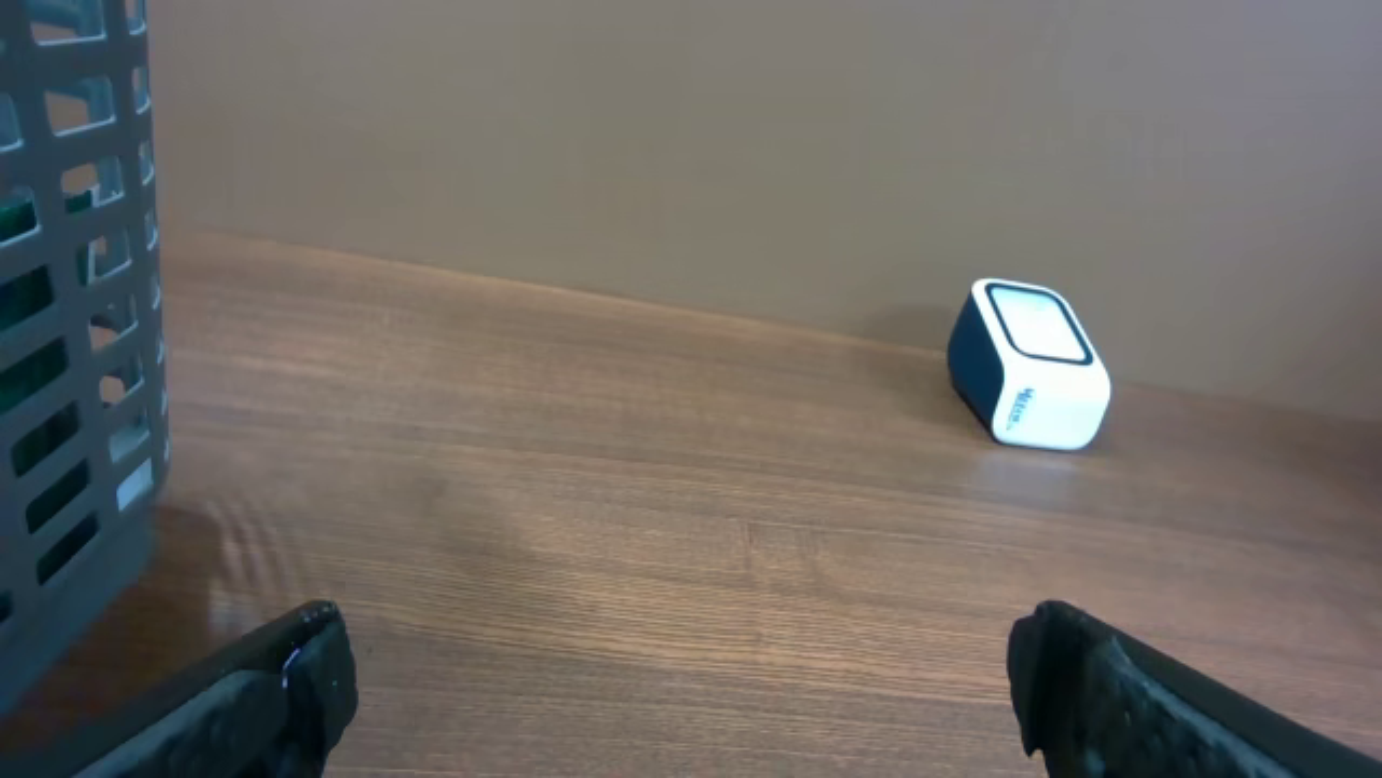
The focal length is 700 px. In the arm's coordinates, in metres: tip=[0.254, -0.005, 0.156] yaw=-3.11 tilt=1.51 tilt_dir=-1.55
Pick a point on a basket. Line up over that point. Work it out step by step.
Basket: at (83, 398)
Spot straight below the gripper: below the picture
Offset right in the picture ~ -0.182 m
Offset up in the picture ~ 0.123 m
Picture right, in the arm's axes = (cos(yaw), sin(yaw)) = (cos(-3.11), sin(-3.11)) = (-1.000, -0.032)
Picture up, in the arm's axes = (-sin(yaw), cos(yaw)) = (0.032, -1.000)
Move = offset right * picture right + offset up * picture up = -0.182 * (-1.000, -0.032) + 0.123 * (0.032, -1.000) = (0.186, -0.117) m
New position = tip + move = (0.254, -0.005) + (0.186, -0.117) = (0.440, -0.122) m
Length of the move = sqrt(0.186**2 + (-0.117)**2) = 0.220 m
Lined up before moving (within 0.02 m)? 0.220 >= 0.02, so no
